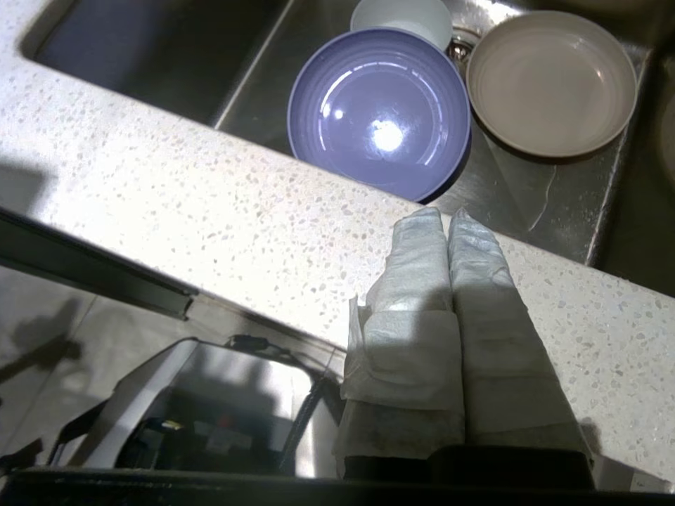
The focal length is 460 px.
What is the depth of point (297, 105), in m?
0.49
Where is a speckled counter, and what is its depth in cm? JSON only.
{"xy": [194, 204], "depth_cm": 28.5}
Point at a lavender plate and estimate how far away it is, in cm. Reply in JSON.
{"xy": [380, 113], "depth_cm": 50.1}
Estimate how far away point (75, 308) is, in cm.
113.8
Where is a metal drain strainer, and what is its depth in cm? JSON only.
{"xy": [462, 43], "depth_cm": 57.3}
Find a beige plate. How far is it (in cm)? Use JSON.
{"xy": [551, 82], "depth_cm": 54.7}
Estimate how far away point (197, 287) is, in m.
0.27
